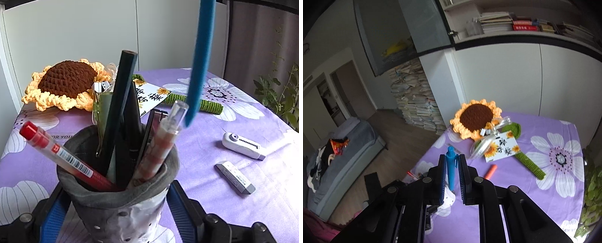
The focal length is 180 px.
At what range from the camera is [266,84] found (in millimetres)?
562

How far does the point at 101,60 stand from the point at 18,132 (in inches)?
19.26

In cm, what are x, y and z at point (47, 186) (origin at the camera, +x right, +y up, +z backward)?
(-12.1, -7.8, -17.5)

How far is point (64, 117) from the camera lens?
30.7cm

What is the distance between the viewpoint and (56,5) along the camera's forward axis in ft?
1.563

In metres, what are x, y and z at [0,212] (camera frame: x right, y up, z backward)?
(-0.170, -0.105, -0.129)

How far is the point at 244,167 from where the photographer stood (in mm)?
222

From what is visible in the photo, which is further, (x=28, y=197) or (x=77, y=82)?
(x=77, y=82)

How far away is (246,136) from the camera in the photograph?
28.4 centimetres

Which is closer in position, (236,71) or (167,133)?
(167,133)

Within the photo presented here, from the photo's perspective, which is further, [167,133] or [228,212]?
[228,212]

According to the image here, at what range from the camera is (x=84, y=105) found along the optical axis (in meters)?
0.306

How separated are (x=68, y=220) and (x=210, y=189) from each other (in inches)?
6.46

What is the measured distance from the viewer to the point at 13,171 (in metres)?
0.185

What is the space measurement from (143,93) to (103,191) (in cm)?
24.7

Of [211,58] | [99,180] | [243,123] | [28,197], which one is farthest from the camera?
[211,58]

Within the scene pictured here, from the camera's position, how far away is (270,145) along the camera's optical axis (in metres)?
0.262

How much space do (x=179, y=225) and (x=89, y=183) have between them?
5.9 cm

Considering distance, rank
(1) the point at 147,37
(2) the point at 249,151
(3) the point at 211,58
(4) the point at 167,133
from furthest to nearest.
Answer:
(3) the point at 211,58
(1) the point at 147,37
(2) the point at 249,151
(4) the point at 167,133

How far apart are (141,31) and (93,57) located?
0.750 feet

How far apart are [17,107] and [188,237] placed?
2.447 ft

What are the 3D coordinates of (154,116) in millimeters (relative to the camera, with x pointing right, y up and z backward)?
(3, 3, -100)

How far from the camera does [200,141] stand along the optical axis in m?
0.266
